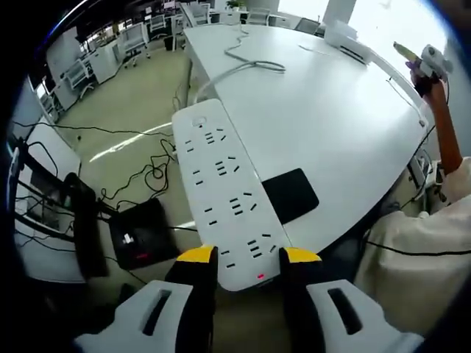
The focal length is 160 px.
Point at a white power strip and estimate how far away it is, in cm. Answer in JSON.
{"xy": [234, 216], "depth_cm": 13.6}
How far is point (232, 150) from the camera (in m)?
0.16
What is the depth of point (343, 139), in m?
0.21
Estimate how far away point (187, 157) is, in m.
0.16
